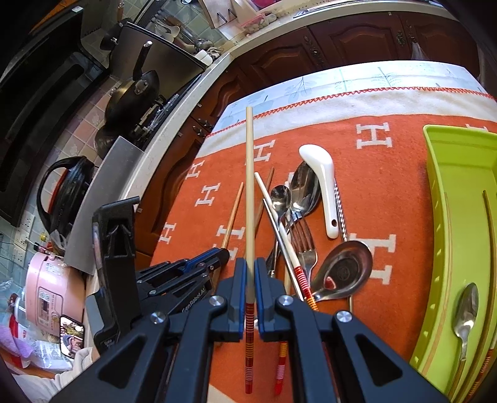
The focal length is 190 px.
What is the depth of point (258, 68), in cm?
64.3
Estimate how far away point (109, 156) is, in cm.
36.5
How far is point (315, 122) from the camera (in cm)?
25.0
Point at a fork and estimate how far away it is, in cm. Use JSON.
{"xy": [303, 242], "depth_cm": 18.4}
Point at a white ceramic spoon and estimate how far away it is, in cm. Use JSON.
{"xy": [318, 158], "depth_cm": 18.8}
